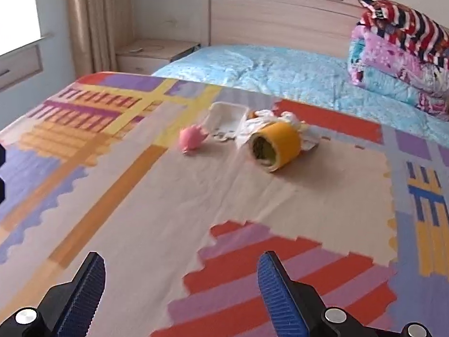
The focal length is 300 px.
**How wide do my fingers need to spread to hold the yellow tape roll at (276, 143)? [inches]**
2.3 inches

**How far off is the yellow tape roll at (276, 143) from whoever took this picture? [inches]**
11.8 inches

